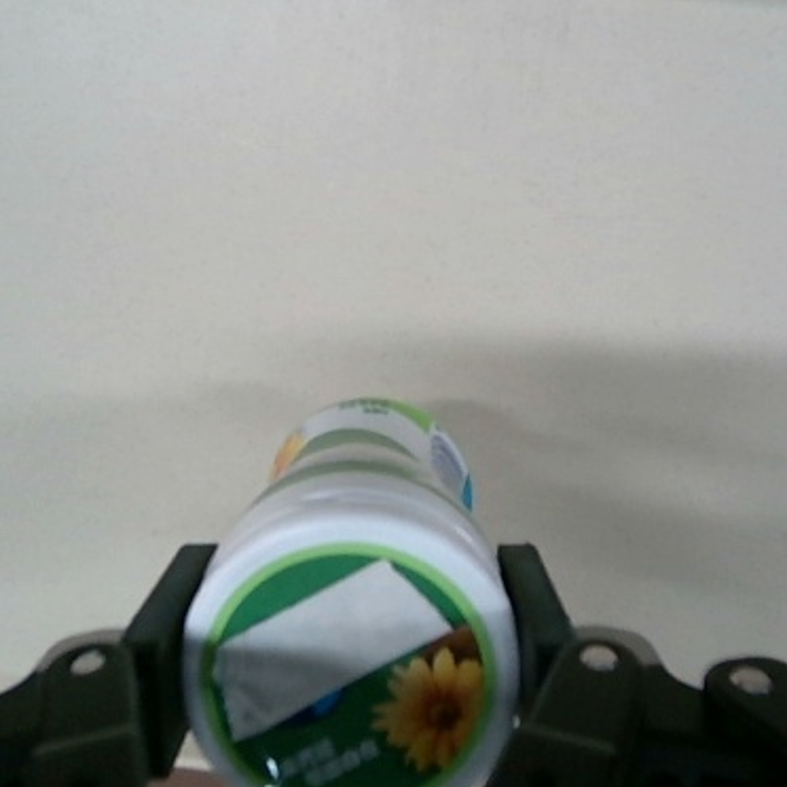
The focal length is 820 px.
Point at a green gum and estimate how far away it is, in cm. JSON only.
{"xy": [356, 633], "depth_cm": 12.4}
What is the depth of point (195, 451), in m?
0.264
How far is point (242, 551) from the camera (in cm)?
12.4
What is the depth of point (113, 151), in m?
0.253
